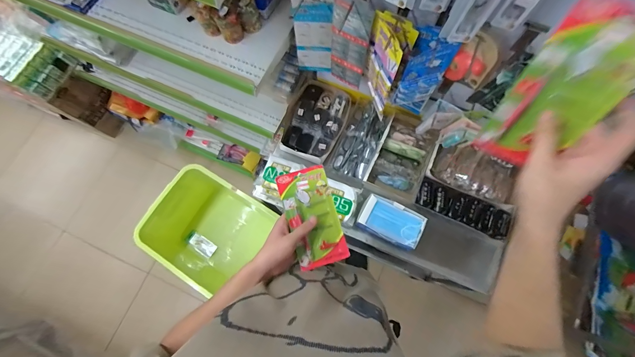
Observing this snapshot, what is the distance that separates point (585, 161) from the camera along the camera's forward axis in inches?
11.81

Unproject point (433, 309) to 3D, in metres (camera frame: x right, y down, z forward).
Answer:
(0.590, 0.663, 1.431)

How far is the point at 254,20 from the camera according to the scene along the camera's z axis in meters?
0.766

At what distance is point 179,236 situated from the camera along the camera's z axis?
132.3cm

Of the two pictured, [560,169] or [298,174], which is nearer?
[560,169]

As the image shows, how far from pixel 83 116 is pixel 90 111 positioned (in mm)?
47

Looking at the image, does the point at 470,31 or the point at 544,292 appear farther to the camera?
the point at 470,31

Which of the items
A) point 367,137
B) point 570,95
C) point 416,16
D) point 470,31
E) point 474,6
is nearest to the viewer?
point 570,95

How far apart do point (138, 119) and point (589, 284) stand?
262.7 centimetres

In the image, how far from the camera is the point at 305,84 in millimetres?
1069

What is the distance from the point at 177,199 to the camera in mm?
1193

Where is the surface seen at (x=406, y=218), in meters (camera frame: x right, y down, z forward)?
(0.268, 0.122, 0.853)

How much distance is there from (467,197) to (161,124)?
1.655m

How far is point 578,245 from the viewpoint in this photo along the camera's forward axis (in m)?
1.540

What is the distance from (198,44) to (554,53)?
0.795 m

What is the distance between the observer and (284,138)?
1.001m

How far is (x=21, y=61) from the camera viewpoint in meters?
1.364

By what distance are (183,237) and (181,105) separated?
2.117ft

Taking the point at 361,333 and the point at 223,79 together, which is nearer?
the point at 361,333

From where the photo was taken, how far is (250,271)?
1.665ft

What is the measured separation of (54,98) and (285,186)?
173.2cm

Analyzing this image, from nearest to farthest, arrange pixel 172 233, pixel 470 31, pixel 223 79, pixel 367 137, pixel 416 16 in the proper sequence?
pixel 470 31
pixel 416 16
pixel 223 79
pixel 367 137
pixel 172 233

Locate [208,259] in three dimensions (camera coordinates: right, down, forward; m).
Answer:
(-0.513, 0.382, 1.329)
